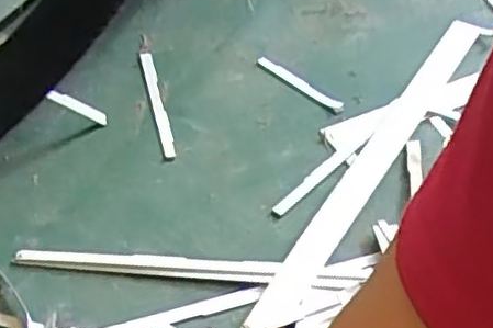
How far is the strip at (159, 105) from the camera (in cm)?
73.6
